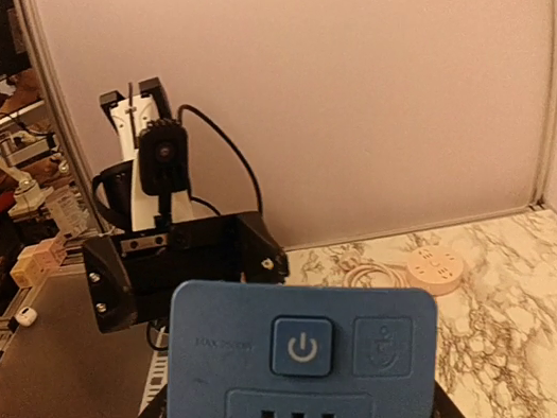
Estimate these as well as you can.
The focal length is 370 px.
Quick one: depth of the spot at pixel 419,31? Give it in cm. 58.2cm
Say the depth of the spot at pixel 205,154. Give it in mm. 700mm
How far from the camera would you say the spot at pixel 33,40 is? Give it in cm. 53.3cm
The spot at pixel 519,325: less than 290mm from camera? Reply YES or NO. NO
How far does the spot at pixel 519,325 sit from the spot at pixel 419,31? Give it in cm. 53.0cm
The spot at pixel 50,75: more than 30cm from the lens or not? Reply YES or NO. YES
